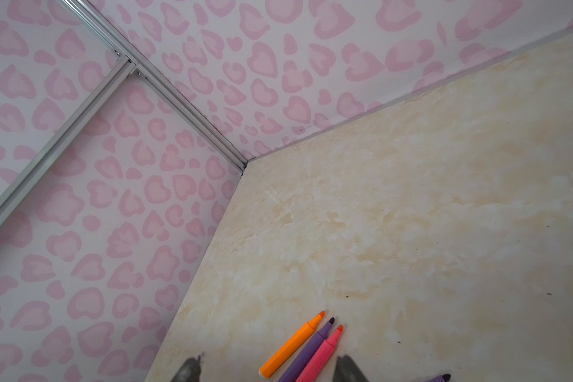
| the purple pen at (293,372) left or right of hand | Right. |
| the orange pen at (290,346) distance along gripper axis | 19.4 cm. |
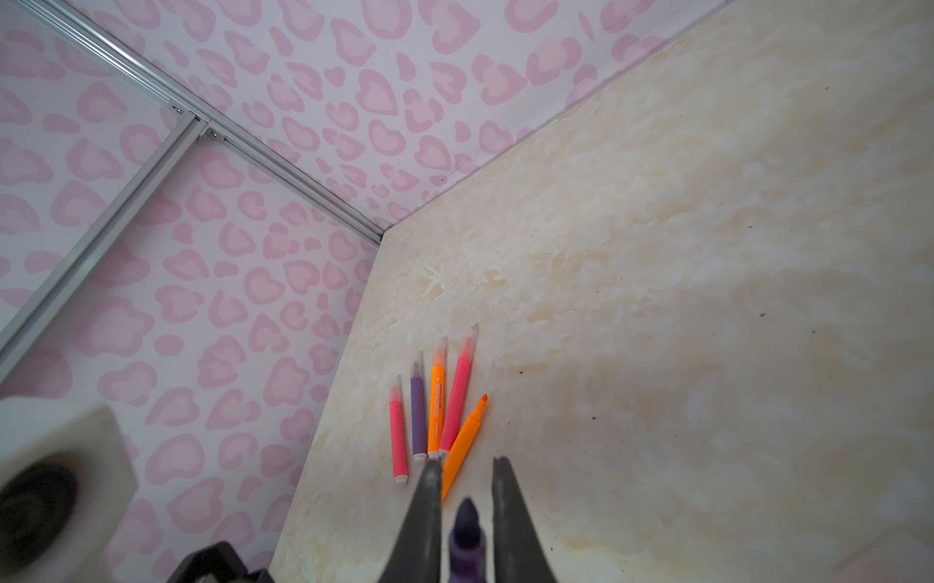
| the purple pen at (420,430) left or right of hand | Left. |
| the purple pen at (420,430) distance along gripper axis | 20.9 cm. |
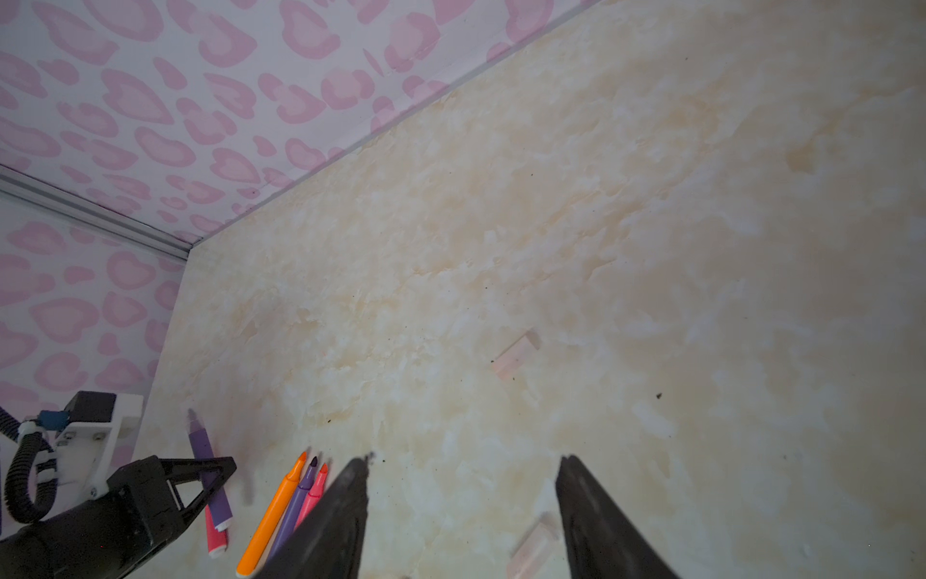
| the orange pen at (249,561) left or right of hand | Left. |
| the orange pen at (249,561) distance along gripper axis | 11.1 cm. |
